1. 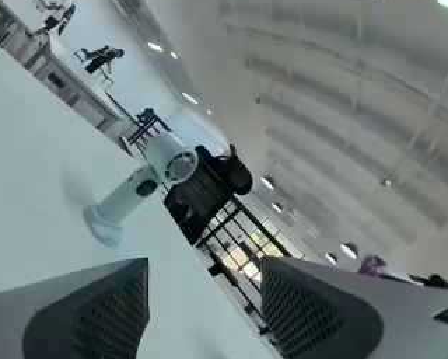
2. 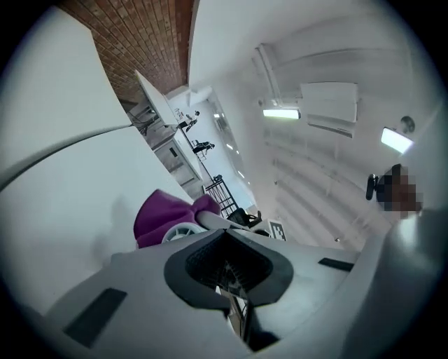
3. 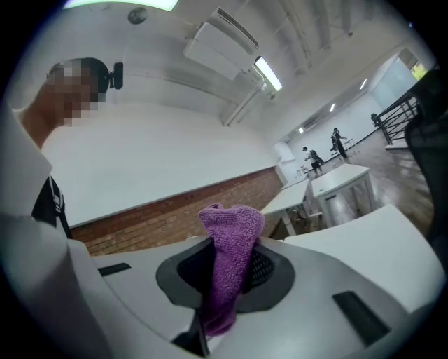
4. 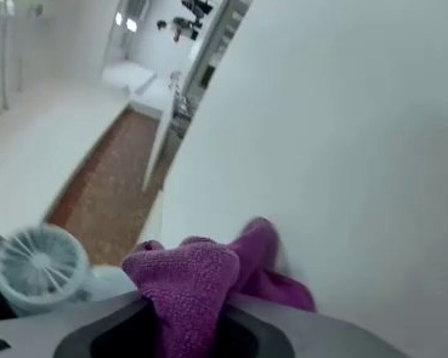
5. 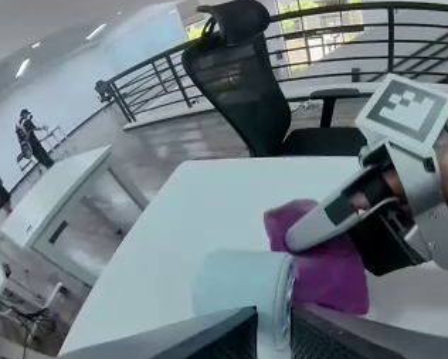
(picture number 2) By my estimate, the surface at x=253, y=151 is 13.7 feet from the camera.
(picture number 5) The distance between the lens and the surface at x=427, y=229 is 0.4 feet.
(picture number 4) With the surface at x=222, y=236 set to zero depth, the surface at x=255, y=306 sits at -0.4 feet.
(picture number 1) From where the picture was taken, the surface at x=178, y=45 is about 11.3 feet away.
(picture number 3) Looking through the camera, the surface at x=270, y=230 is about 6.4 feet away.
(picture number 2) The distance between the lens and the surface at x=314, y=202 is 10.4 feet.
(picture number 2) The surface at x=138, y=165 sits 1.0 feet from the camera.
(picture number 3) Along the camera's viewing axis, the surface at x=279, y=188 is 9.8 feet out.
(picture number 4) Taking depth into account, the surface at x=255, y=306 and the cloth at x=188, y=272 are 0.1 feet apart.
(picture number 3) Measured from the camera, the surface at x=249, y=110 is 8.6 feet away.
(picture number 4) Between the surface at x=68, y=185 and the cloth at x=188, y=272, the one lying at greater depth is the surface at x=68, y=185.
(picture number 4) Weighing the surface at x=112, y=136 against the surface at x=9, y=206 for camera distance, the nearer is the surface at x=9, y=206.
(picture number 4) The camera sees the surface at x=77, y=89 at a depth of 7.6 feet.
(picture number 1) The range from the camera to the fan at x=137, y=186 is 0.9 feet.
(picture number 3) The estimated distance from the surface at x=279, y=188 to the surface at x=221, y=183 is 7.0 feet.
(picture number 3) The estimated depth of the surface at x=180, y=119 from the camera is 5.2 feet.
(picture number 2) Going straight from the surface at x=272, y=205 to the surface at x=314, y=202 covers 9.6 feet.
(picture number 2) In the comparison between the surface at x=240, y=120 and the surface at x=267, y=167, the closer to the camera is the surface at x=240, y=120.
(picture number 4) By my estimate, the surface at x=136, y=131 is 8.3 feet from the camera.
